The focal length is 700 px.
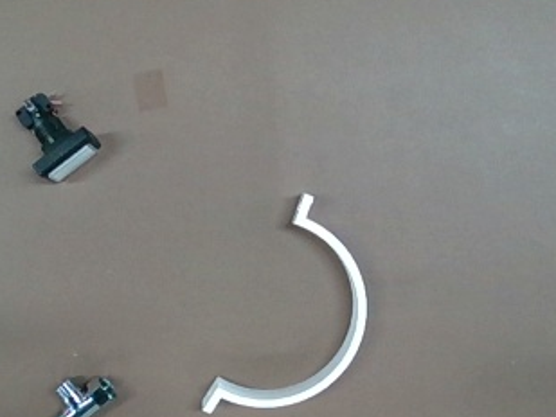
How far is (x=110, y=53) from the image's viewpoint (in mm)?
556

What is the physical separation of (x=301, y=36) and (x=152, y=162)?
153 mm

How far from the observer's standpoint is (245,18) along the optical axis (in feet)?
1.854

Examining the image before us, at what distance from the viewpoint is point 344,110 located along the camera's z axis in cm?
57.3

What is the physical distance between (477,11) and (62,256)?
38.2 cm

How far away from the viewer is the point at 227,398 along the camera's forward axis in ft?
1.824

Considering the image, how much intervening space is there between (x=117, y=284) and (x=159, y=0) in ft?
0.740

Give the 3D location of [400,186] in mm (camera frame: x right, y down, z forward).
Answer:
(97, -16, 578)

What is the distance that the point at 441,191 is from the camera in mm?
581

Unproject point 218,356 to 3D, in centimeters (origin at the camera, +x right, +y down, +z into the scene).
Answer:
(-4.9, 12.3, 56.7)

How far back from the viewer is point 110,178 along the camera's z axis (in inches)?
21.96

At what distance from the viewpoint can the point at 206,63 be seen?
563mm

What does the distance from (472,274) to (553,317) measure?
0.258 ft

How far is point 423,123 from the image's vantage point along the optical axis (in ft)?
1.899

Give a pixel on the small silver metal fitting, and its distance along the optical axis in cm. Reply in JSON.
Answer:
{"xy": [80, 403], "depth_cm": 54.2}
